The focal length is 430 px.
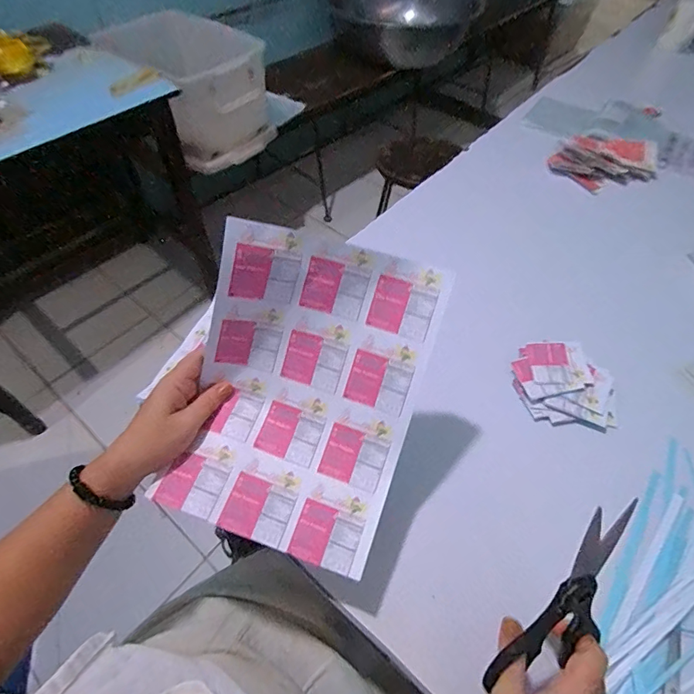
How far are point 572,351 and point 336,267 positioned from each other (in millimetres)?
368

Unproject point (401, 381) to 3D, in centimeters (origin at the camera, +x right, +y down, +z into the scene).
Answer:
(5.1, 3.3, 40.3)

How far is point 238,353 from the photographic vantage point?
0.413 meters

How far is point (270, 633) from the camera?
501 mm

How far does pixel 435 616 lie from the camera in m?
0.412

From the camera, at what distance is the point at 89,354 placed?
5.293 feet

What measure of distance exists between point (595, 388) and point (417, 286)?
309mm

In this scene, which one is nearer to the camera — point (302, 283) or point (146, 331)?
point (302, 283)

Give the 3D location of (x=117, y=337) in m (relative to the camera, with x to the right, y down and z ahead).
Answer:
(-0.876, -0.035, 1.629)

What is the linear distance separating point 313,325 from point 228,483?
164 mm

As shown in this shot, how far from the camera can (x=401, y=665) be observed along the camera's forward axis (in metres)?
0.393

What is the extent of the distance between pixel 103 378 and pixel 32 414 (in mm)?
215

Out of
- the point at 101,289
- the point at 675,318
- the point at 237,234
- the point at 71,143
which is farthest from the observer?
the point at 101,289

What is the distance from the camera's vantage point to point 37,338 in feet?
5.146

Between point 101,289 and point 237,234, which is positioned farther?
point 101,289

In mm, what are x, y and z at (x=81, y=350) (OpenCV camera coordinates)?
(-1000, 14, 1607)

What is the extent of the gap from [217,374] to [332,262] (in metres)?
0.156

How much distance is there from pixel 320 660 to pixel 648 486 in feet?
1.410

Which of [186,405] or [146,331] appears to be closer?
[186,405]

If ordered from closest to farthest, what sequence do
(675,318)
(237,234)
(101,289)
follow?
1. (237,234)
2. (675,318)
3. (101,289)

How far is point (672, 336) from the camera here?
609mm

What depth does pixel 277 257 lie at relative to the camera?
371 millimetres

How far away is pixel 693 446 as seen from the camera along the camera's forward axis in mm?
519
